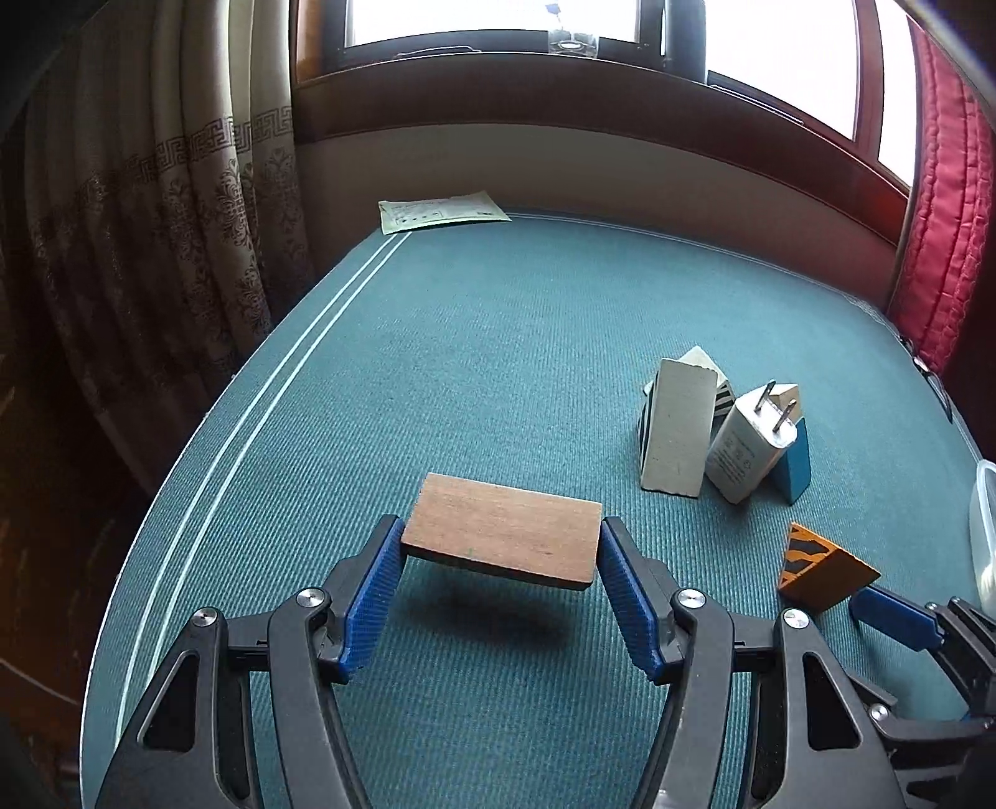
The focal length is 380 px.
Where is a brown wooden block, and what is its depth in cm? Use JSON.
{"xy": [492, 529], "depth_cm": 11.3}
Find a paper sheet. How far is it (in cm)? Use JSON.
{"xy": [475, 206], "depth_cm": 42.5}
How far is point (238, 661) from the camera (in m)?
0.06
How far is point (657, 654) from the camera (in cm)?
6.4
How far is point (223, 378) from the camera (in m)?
0.56
